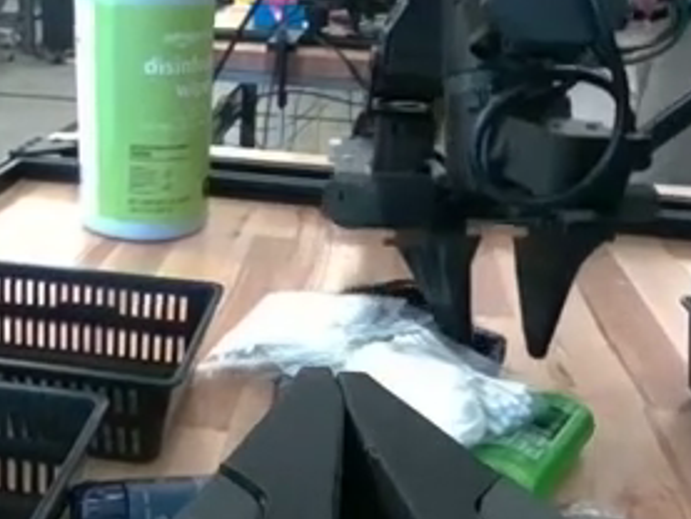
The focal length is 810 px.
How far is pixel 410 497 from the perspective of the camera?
7.1 cm

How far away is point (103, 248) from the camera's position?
2.060 feet

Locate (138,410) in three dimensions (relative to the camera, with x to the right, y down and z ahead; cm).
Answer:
(-10.0, 7.3, 37.9)

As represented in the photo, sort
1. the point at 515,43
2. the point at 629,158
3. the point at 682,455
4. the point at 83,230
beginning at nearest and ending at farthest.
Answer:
the point at 515,43 → the point at 629,158 → the point at 682,455 → the point at 83,230

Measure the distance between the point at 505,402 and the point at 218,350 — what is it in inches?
6.83

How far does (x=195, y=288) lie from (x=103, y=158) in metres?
0.22

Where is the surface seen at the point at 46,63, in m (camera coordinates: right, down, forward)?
(-1.809, -1.182, 4.740)

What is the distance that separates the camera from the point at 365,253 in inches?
26.42

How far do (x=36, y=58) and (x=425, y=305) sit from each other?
4.90m

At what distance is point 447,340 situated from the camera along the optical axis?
0.45 metres

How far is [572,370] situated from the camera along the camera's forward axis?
20.25 inches

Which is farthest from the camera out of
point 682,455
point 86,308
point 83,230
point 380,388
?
point 83,230

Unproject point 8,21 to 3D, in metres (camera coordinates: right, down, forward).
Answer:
(-2.025, -1.432, 4.695)

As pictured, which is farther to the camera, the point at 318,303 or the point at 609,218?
the point at 318,303

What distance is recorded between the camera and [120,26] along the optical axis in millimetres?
586

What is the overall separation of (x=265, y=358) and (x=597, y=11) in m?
0.25

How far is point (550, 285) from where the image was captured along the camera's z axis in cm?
46.8

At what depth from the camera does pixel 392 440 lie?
0.272 feet

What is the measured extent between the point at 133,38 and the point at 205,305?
24.0cm

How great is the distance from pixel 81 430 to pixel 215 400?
11.7 centimetres

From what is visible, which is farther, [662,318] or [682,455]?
[662,318]

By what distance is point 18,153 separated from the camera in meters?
0.79

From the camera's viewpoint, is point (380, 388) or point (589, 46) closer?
point (380, 388)
